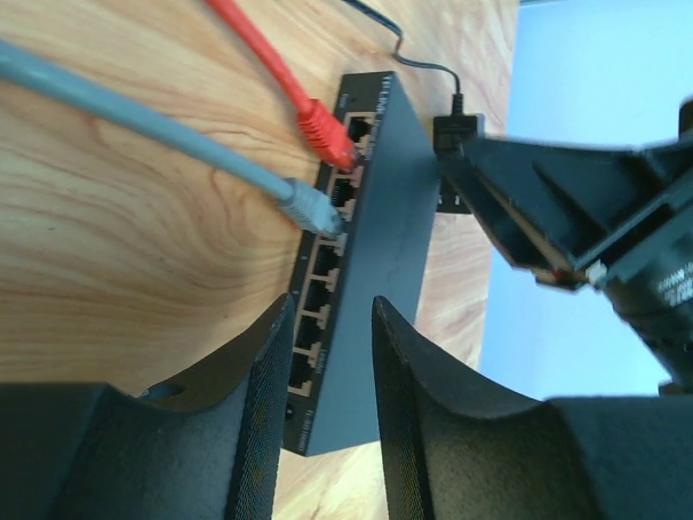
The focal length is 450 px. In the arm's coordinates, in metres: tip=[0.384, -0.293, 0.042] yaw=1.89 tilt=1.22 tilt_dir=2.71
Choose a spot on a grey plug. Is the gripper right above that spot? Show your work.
Grey plug: at (311, 209)
Where the gripper would land: (257, 300)
Gap right in the image ≈ 0.013 m
Gap up in the image ≈ 0.033 m
Image right, in the arm's axes = (cos(yaw), sin(yaw)) = (cos(1.89), sin(1.89)) = (-0.314, 0.949)
Image up, in the arm's axes = (-sin(yaw), cos(yaw)) = (-0.949, -0.314)
Move = gap right · image right + gap up · image up = 0.013 · (-0.314, 0.949) + 0.033 · (-0.949, -0.314) = (-0.035, 0.002) m
Target = tip + move = (0.384, -0.293) + (-0.035, 0.002) = (0.349, -0.291) m
Distance to move = √((-0.035)² + 0.002²) = 0.035 m
Lined up (within 0.02 m)? 0.035 ≥ 0.02, so no
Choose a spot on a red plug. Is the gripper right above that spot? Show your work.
Red plug: at (327, 132)
Where the gripper would land: (257, 300)
Gap right in the image ≈ 0.019 m
Gap up in the image ≈ 0.061 m
Image right, in the arm's axes = (cos(yaw), sin(yaw)) = (cos(1.89), sin(1.89)) = (-0.314, 0.949)
Image up, in the arm's axes = (-sin(yaw), cos(yaw)) = (-0.949, -0.314)
Move = gap right · image right + gap up · image up = 0.019 · (-0.314, 0.949) + 0.061 · (-0.949, -0.314) = (-0.064, -0.001) m
Target = tip + move = (0.384, -0.293) + (-0.064, -0.001) = (0.320, -0.294) m
Distance to move = √((-0.064)² + (-0.001)²) = 0.064 m
Lined up (within 0.02 m)? 0.064 ≥ 0.02, so no
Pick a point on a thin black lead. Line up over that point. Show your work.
Thin black lead: at (366, 9)
Where the gripper would land: (257, 300)
Gap right in the image ≈ 0.060 m
Gap up in the image ≈ 0.121 m
Image right, in the arm's axes = (cos(yaw), sin(yaw)) = (cos(1.89), sin(1.89)) = (-0.314, 0.949)
Image up, in the arm's axes = (-sin(yaw), cos(yaw)) = (-0.949, -0.314)
Move = gap right · image right + gap up · image up = 0.060 · (-0.314, 0.949) + 0.121 · (-0.949, -0.314) = (-0.134, 0.019) m
Target = tip + move = (0.384, -0.293) + (-0.134, 0.019) = (0.250, -0.274) m
Distance to move = √((-0.134)² + 0.019²) = 0.135 m
Lined up before the move (within 0.02 m)? 0.135 ≥ 0.02, so no
